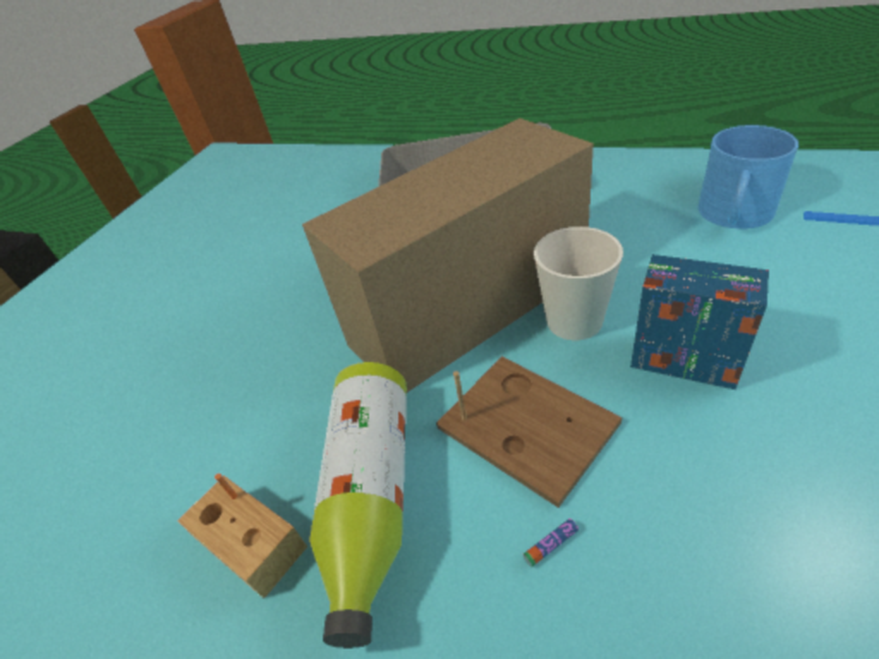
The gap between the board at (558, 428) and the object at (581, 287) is 0.057 m.
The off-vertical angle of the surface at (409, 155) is 0 degrees.
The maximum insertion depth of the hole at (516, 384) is 0.006 m.
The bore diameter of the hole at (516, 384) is 0.027 m.
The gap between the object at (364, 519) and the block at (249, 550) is 0.016 m.
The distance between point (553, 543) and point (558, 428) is 0.098 m.
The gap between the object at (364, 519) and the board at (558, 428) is 0.028 m.
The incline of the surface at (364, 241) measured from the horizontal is 0 degrees.
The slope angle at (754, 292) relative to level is 0 degrees.
